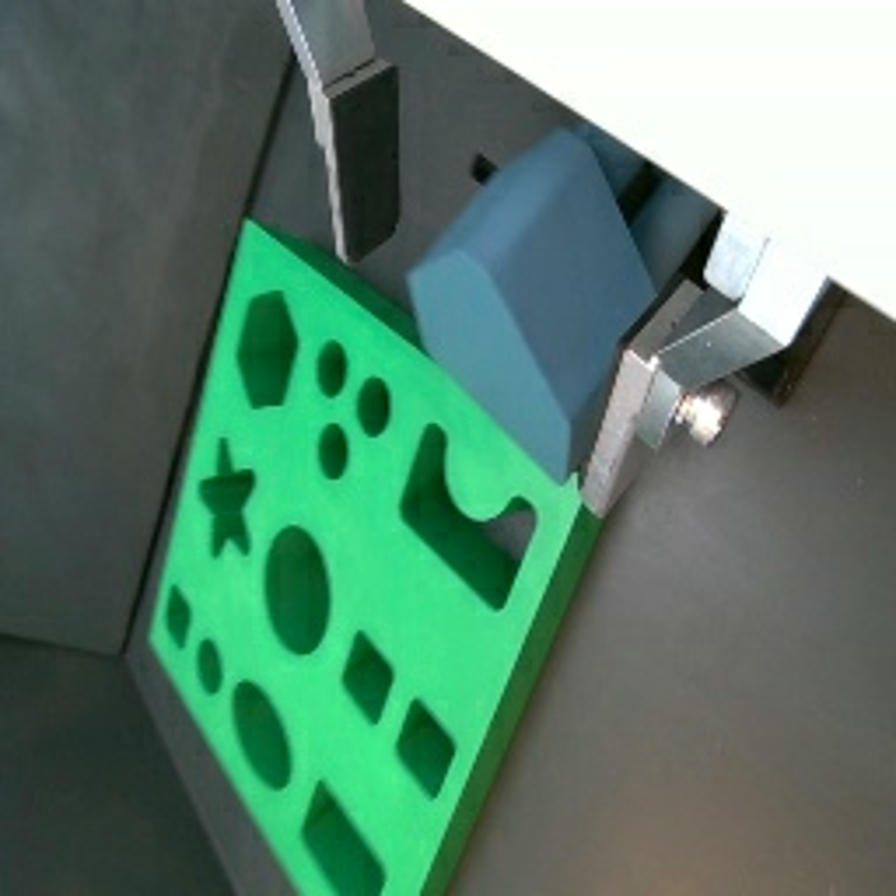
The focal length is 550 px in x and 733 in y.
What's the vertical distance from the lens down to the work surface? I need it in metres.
0.254 m

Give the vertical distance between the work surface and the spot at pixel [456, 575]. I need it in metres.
0.049 m

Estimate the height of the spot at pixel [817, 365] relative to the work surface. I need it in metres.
0.000 m

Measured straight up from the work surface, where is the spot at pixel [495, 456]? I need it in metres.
0.049 m

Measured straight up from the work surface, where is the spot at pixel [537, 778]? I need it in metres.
0.000 m

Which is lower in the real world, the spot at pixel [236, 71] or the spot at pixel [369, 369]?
the spot at pixel [236, 71]

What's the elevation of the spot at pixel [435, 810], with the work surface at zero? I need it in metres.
0.049 m

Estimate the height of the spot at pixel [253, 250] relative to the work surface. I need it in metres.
0.049 m

